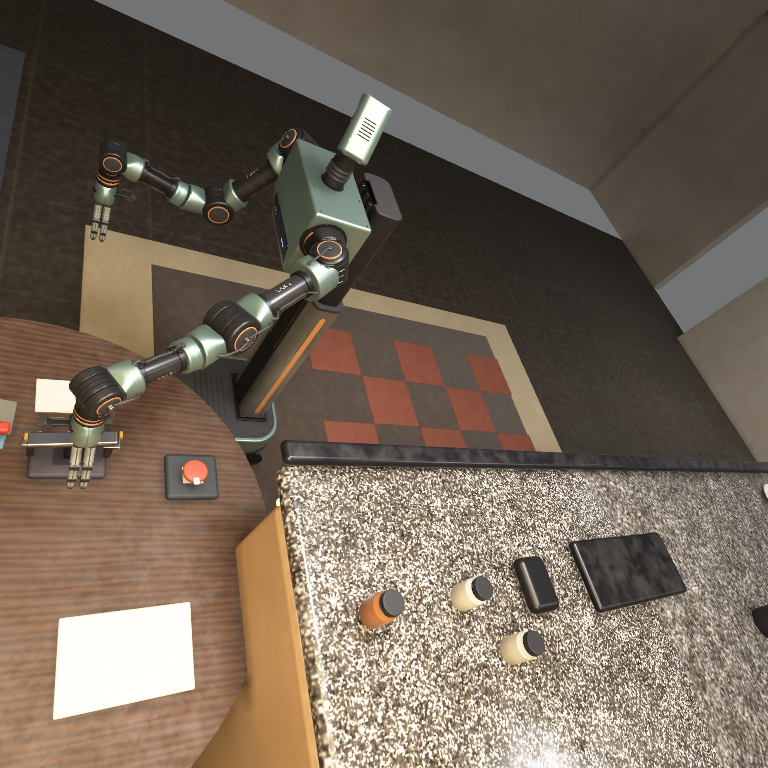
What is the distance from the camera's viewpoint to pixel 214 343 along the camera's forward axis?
112.0 centimetres

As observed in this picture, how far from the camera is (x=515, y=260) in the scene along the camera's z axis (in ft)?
16.892

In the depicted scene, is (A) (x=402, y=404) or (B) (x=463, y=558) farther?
(A) (x=402, y=404)

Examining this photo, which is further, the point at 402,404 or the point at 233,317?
the point at 402,404

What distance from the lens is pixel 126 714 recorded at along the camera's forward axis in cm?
105.4

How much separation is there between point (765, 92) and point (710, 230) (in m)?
1.602

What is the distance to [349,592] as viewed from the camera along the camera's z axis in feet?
3.613

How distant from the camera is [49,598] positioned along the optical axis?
1.091 m

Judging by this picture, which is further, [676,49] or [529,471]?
[676,49]

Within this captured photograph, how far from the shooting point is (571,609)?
1.417m

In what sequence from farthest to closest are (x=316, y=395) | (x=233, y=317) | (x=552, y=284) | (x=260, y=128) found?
(x=552, y=284) > (x=260, y=128) > (x=316, y=395) > (x=233, y=317)

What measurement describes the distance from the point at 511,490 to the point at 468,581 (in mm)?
419

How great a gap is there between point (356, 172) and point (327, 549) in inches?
153.67

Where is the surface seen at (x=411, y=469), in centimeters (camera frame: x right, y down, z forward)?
(7.2, 22.3, 138.8)

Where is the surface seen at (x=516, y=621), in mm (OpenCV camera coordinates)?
(323, 579, 1295)

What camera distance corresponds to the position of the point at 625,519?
70.27 inches

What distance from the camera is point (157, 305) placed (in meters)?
2.574

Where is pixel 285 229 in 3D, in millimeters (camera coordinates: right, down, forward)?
(-273, -428, 1471)

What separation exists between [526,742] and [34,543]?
1.128m

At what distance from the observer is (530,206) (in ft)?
20.422

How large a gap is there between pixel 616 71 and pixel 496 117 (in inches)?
59.62

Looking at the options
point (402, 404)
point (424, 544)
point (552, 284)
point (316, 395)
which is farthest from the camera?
point (552, 284)

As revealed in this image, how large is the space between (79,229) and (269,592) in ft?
7.355
